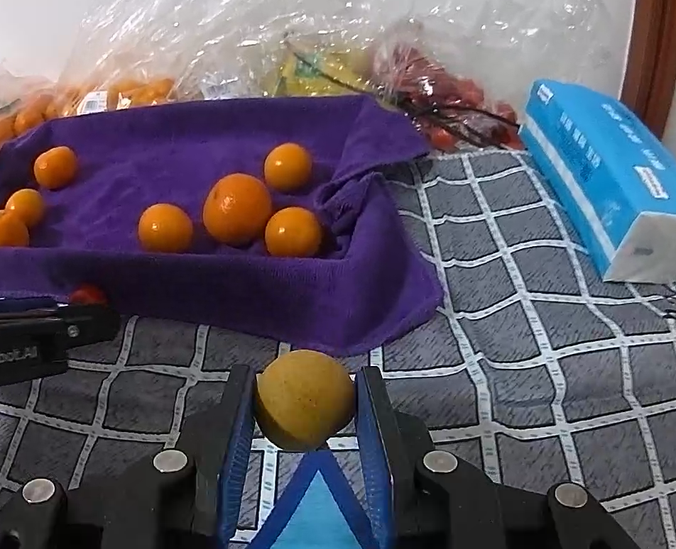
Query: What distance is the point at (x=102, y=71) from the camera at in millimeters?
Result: Around 398 mm.
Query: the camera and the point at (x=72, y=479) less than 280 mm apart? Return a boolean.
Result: true
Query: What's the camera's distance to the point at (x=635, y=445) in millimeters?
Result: Roughly 149 mm from the viewpoint.
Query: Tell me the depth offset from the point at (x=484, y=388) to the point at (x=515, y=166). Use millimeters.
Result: The point at (x=515, y=166) is 127 mm farther back.
